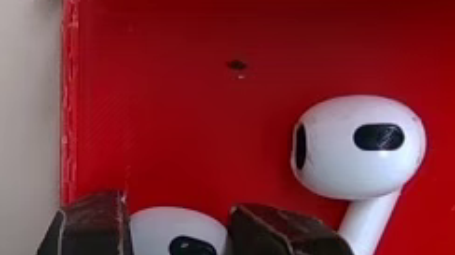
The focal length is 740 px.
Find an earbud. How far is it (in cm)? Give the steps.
Pixel: (358, 147)
Edge pixels: (295, 139), (398, 192)
Size in pixels = √((398 − 295)² + (192 − 139)²) = 116 px
Actual size ≈ 1.6 cm
Depth = focal length × actual size ÷ size in pixels = 740 × 1.6 ÷ 116 = 10.2 cm
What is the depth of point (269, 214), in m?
0.095
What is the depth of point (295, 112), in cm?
10.9
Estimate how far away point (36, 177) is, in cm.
10.8
